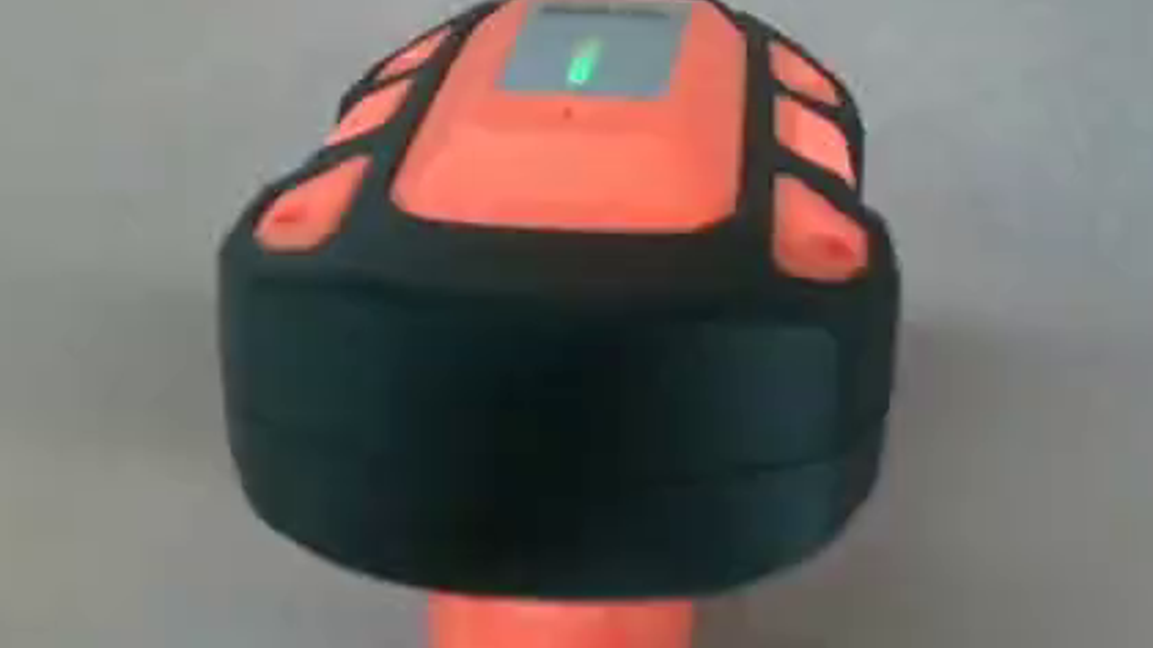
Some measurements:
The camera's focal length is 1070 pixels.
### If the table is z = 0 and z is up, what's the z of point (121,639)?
0.0 centimeters

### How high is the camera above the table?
17.9 centimeters

